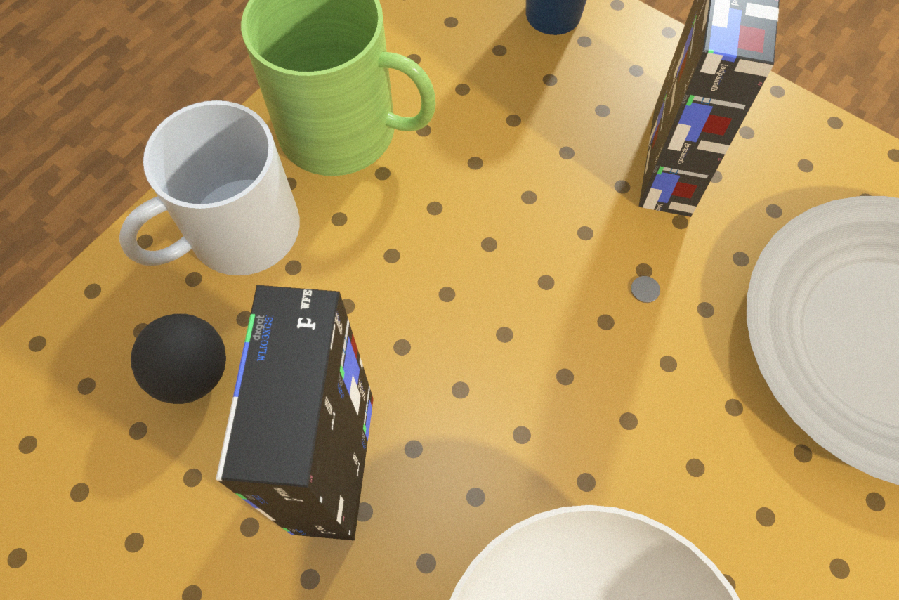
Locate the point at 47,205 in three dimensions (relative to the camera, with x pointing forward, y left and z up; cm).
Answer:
(140.9, 72.5, 17.0)

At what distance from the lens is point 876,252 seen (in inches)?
21.46

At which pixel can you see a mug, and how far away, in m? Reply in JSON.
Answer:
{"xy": [338, 99], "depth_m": 0.505}

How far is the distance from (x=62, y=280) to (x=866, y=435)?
1.782 feet

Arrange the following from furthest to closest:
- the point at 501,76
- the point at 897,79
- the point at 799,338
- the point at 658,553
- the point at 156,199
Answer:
the point at 897,79, the point at 501,76, the point at 799,338, the point at 156,199, the point at 658,553

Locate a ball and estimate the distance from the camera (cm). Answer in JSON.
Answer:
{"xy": [178, 358], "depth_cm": 46.5}

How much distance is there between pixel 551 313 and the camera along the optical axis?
1.753ft

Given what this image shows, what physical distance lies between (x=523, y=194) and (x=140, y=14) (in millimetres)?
1329

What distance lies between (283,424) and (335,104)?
0.252m

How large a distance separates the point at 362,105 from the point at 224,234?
4.93 inches

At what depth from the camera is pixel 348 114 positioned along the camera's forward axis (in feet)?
1.714

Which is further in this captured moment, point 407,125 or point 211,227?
point 407,125

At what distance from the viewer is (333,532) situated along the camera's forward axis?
17.51 inches

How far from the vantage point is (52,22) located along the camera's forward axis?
1.587 m

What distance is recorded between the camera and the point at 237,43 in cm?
156.2

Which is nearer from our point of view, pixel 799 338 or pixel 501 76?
pixel 799 338

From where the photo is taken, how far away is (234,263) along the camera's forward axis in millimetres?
531

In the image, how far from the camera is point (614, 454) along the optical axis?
1.621ft

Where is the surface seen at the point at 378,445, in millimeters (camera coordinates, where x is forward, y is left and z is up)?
(497, 45, -93)
